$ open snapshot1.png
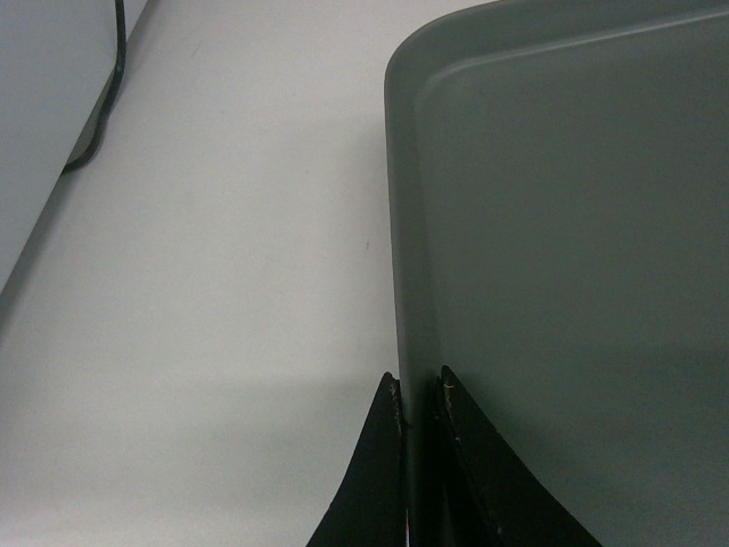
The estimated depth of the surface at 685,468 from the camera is 86mm.
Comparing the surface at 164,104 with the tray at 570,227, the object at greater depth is the surface at 164,104.
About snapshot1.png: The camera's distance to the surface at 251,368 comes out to 164mm.
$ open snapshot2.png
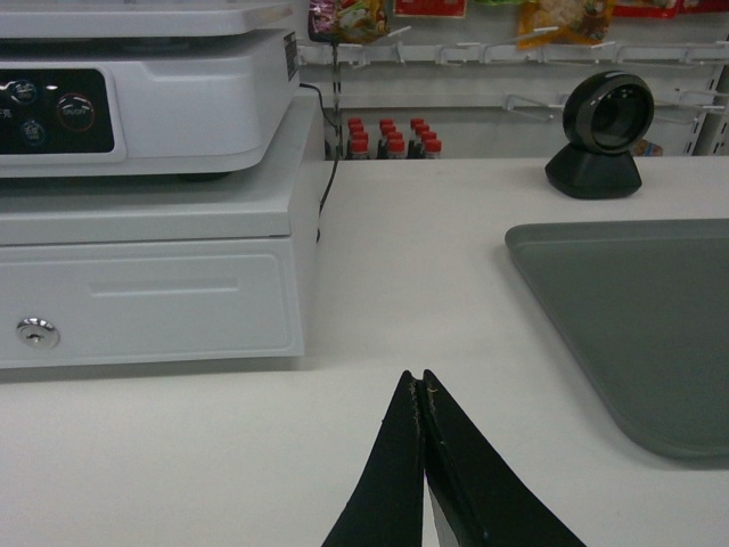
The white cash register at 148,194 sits 253mm from the camera.
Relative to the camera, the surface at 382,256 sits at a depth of 430mm.
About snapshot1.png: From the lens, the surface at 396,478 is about 69mm away.
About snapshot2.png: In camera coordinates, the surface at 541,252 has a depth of 423mm.
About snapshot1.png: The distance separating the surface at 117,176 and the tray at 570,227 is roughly 221mm.
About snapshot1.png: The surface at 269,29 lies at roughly 272mm from the camera.
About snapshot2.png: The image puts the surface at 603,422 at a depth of 258mm.
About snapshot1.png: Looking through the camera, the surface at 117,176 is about 238mm away.
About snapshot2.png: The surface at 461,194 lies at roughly 569mm from the camera.
